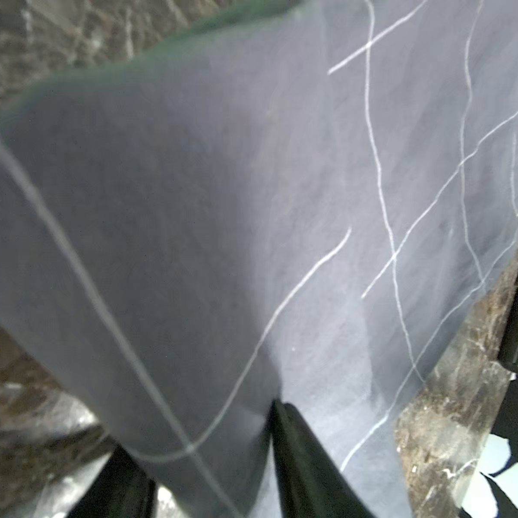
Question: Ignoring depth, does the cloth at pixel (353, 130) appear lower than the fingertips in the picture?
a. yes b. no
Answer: b

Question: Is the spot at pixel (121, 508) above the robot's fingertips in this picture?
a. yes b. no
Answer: b

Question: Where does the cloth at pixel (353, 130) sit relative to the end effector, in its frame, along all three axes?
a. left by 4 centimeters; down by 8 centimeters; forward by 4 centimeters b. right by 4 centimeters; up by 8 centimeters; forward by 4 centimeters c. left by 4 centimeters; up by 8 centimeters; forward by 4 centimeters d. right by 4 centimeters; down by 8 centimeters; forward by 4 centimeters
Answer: b

